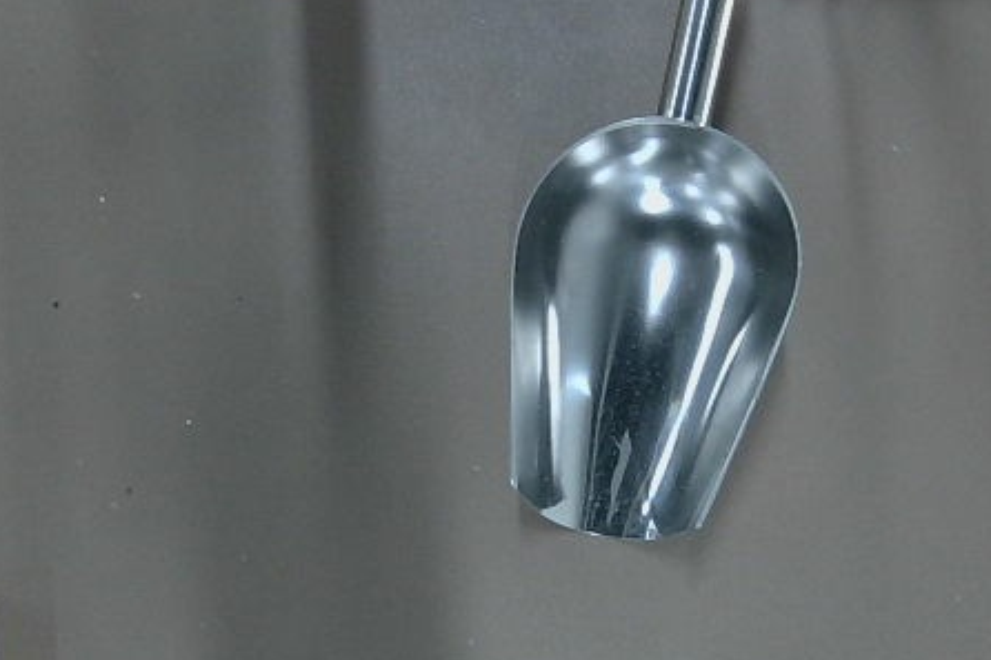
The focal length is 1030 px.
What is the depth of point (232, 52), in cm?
39.2
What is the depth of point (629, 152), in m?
0.344
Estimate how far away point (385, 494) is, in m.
0.382
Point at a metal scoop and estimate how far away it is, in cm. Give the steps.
Pixel: (656, 245)
Edges: (529, 204), (787, 204)
Size in pixels = 787 − 529 = 258 px
Physical size ≈ 8.6 cm
Depth = focal length × physical size ÷ size in pixels = 1030 × 8.6 ÷ 258 = 34.3 cm
